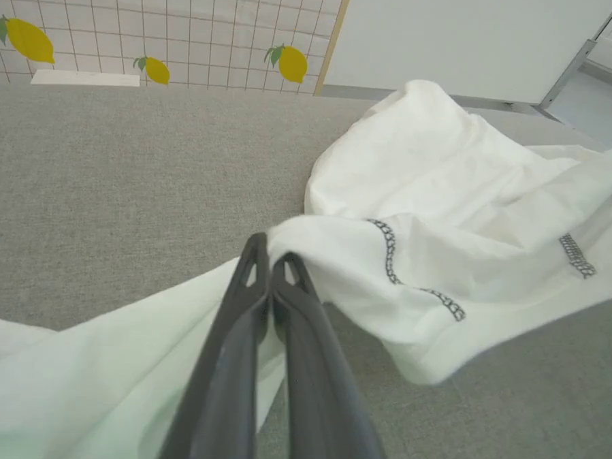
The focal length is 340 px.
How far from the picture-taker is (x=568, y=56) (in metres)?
1.37

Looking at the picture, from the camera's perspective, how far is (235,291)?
80 millimetres

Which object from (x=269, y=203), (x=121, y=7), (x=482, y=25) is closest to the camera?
(x=269, y=203)

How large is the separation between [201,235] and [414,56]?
3.928 feet

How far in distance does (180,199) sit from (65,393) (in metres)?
0.13

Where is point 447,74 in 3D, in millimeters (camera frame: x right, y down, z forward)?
(508, -563, 1252)

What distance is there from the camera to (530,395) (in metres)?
0.20

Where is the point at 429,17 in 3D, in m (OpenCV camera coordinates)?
(0.383, -0.661, 1.057)

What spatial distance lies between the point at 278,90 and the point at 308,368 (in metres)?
0.90

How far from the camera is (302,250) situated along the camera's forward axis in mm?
95

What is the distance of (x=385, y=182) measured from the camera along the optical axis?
253 mm

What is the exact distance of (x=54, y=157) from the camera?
20.4 centimetres

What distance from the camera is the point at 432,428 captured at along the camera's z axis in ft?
0.55

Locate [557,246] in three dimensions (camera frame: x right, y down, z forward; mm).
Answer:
(130, 9, 189)

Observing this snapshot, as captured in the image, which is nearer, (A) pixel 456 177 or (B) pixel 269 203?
(B) pixel 269 203

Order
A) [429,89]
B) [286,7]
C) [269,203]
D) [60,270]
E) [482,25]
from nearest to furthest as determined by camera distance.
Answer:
[60,270] → [269,203] → [429,89] → [286,7] → [482,25]

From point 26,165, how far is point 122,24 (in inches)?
24.38

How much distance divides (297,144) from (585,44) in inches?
64.38

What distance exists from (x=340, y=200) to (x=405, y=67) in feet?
3.70

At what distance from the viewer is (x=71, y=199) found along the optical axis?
0.607ft

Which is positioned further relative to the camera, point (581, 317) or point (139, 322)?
point (581, 317)

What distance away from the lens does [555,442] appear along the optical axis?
186mm

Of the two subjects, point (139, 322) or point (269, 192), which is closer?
point (139, 322)
